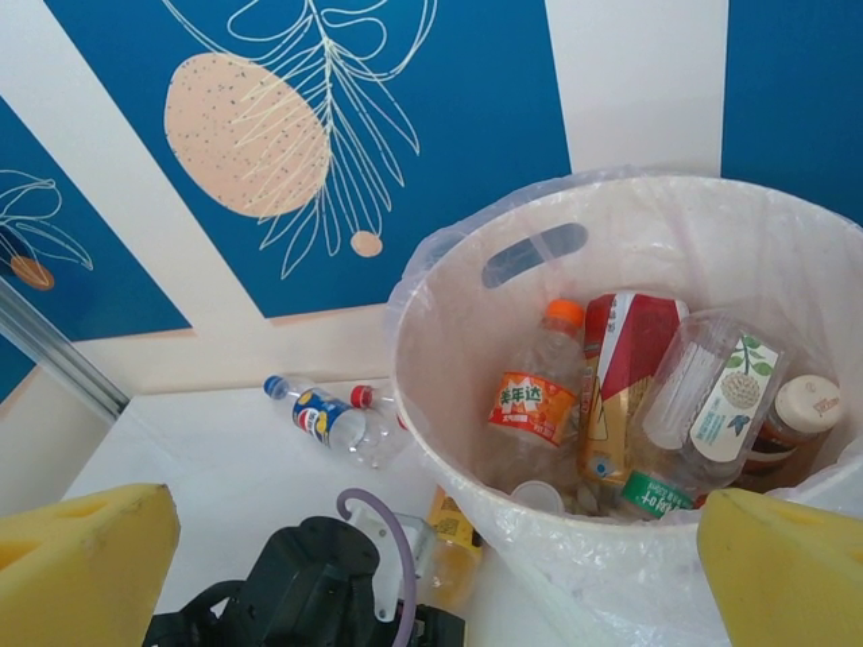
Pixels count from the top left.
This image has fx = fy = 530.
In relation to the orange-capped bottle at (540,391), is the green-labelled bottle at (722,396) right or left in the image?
Right.

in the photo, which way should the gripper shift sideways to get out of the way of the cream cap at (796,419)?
Left.

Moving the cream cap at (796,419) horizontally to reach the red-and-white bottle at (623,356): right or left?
Left.

